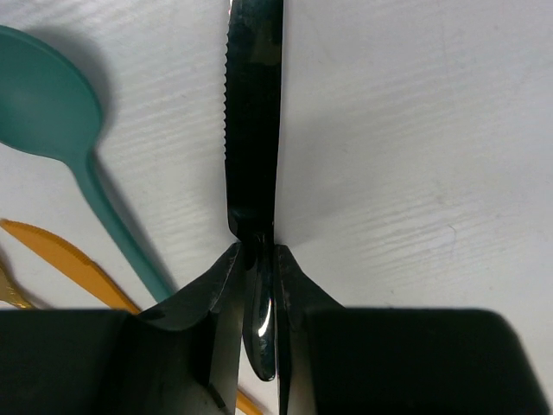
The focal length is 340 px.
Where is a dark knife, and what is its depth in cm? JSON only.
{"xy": [254, 54], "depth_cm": 10.5}
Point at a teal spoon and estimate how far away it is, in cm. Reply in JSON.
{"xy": [50, 112], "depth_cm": 10.2}
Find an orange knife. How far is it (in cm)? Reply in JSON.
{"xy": [54, 250], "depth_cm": 14.3}
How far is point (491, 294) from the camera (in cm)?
17.2
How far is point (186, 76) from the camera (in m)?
0.111
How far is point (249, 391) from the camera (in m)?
0.205
